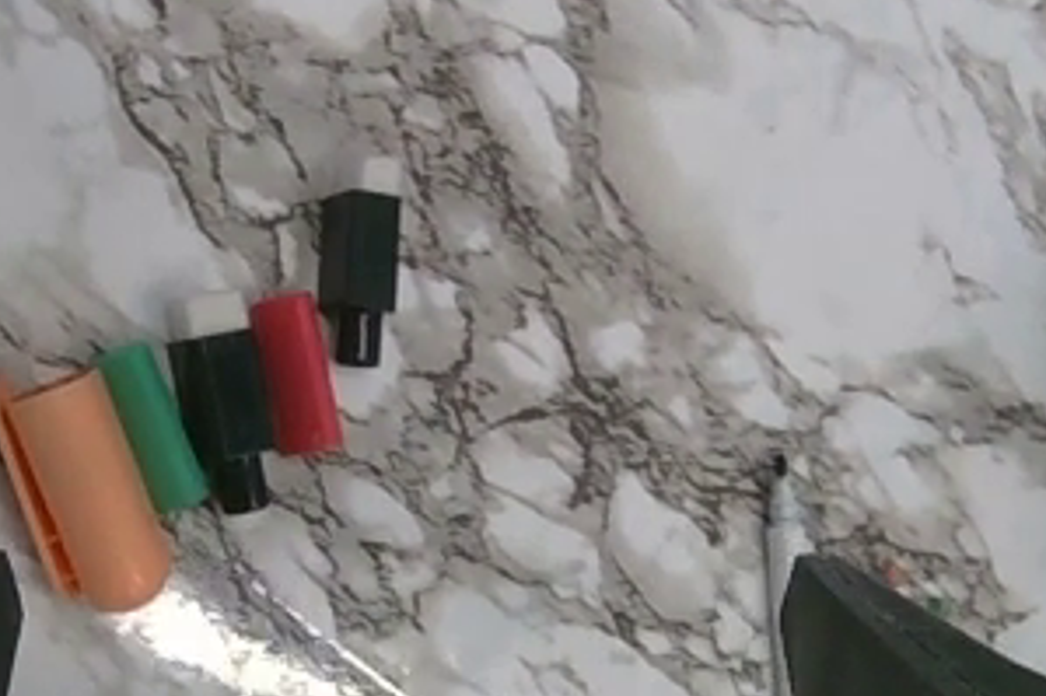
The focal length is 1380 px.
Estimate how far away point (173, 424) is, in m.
0.24
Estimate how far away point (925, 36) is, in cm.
37.1
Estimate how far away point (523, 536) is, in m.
0.30
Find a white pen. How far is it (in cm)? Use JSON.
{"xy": [785, 522], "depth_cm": 33.1}
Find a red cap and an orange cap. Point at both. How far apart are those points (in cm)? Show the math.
Red cap: pixel (288, 323), depth ≈ 25.7 cm
Orange cap: pixel (78, 487), depth ≈ 22.4 cm
Difference across the image ≈ 4.2 cm
Depth difference = 25.7 − 22.4 = 3.3 cm
Distance = √(difference across the image² + depth difference²) = √(4.2² + 3.3²) = 5.3 cm
